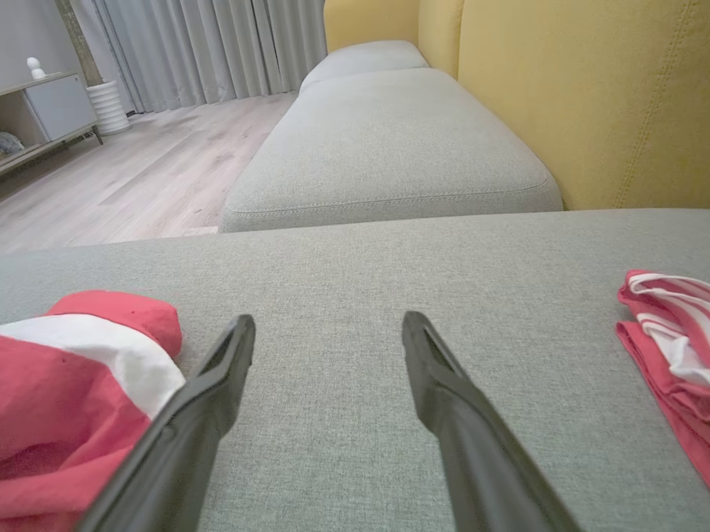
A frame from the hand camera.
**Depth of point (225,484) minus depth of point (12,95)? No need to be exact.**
-182cm.

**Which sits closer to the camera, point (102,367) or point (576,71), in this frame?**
Point (102,367).

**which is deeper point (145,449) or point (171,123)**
Point (171,123).

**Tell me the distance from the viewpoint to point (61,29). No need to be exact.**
266cm.

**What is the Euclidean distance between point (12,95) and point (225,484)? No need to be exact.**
291cm.

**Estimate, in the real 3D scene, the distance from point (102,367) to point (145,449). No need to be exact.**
15cm.

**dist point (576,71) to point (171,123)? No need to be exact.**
305cm.

